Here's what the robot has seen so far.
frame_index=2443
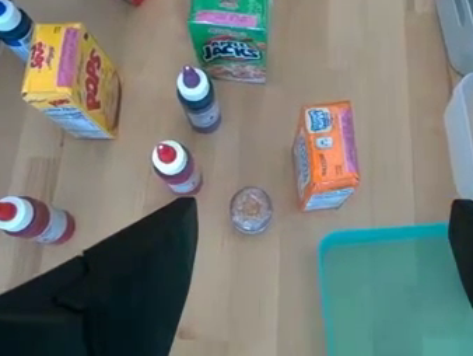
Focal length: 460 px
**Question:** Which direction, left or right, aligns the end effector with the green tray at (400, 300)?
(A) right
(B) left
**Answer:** A

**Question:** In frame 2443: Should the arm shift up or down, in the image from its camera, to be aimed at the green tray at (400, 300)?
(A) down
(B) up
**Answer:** A

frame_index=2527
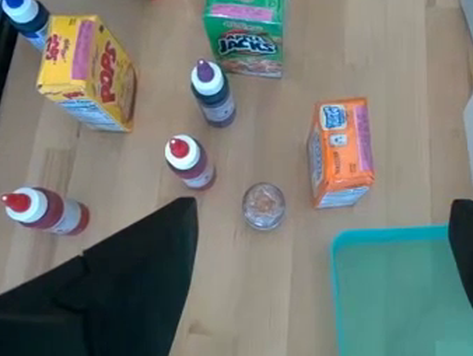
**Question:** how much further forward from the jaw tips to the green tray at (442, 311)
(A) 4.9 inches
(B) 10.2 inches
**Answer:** B

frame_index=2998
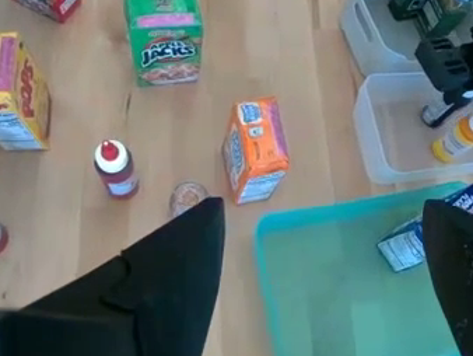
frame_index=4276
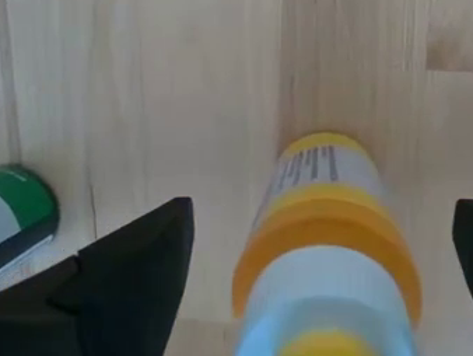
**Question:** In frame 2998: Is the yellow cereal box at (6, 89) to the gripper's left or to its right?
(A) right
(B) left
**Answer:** B

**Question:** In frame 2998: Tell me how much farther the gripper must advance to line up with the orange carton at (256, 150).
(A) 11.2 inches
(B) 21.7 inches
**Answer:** A

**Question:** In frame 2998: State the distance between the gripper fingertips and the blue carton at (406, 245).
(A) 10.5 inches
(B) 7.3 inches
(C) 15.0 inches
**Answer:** C

